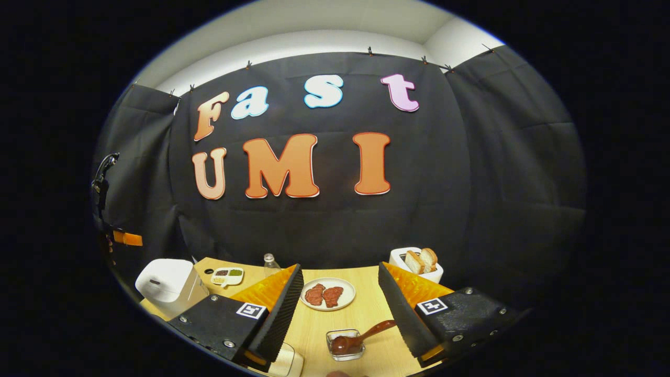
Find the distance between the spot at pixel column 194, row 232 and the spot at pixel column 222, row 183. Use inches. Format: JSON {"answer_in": 17.4}
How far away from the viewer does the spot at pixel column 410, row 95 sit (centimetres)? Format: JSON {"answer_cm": 66.2}
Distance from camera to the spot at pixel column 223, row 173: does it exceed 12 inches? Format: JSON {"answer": true}
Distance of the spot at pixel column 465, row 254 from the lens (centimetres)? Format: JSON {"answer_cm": 65.0}
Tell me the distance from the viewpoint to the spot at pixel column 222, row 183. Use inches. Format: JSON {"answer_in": 27.5}
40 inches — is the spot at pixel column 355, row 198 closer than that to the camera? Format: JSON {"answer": true}
